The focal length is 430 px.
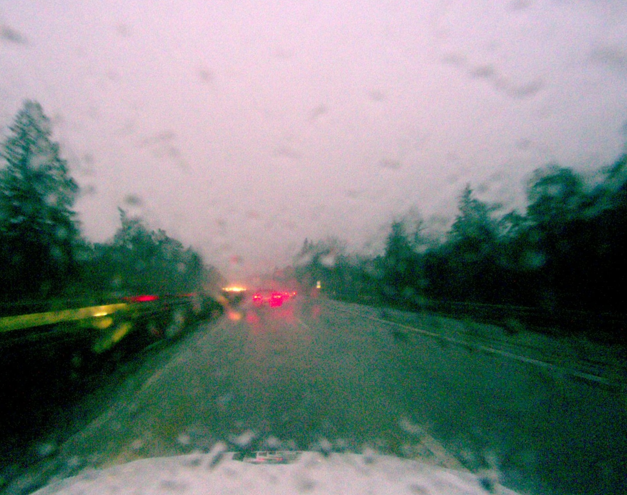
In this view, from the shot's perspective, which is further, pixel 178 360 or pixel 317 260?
pixel 317 260

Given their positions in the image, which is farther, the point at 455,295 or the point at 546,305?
the point at 455,295

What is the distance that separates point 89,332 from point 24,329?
1975mm

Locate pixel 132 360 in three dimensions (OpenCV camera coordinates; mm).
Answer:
(-3865, 2382, 8666)

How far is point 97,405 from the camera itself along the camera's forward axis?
18.0 feet

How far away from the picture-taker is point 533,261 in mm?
25408

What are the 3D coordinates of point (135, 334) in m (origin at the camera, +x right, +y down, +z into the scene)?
(-5.00, 2.39, 11.44)

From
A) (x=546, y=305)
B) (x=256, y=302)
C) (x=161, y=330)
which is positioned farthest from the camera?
(x=256, y=302)

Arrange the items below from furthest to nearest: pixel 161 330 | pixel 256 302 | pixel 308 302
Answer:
pixel 308 302 > pixel 256 302 > pixel 161 330

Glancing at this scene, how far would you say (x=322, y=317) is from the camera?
260 ft

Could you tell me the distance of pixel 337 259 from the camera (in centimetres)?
8000

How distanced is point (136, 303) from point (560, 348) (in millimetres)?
13851

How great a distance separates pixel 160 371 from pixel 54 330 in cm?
246

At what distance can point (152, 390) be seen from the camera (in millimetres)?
6451

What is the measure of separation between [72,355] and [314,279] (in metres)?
73.5

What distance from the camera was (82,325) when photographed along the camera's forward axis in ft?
30.8

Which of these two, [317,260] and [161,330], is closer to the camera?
[161,330]

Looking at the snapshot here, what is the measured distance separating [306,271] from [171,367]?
7221 centimetres

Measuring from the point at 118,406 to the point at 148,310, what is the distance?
340 inches

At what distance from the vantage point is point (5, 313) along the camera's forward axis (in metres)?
6.09

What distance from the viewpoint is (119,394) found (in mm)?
5942

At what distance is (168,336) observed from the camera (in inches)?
495

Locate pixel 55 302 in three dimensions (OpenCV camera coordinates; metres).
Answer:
(-4.98, 1.03, 7.76)
